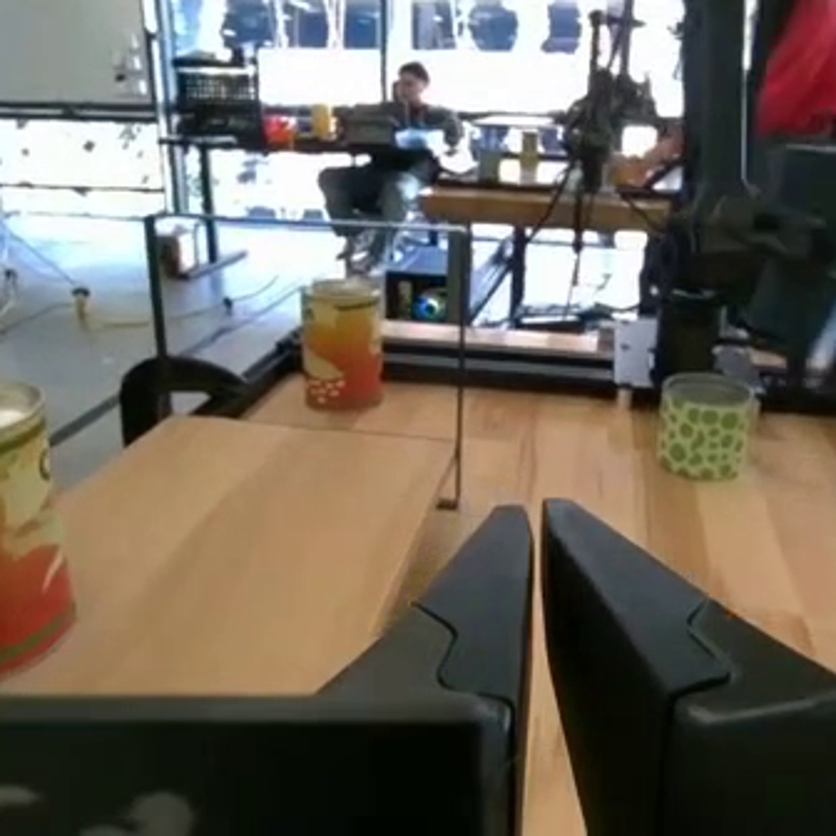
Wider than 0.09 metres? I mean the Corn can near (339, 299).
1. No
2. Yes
1
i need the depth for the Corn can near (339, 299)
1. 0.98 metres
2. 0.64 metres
2
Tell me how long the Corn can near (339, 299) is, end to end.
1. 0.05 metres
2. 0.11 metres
2
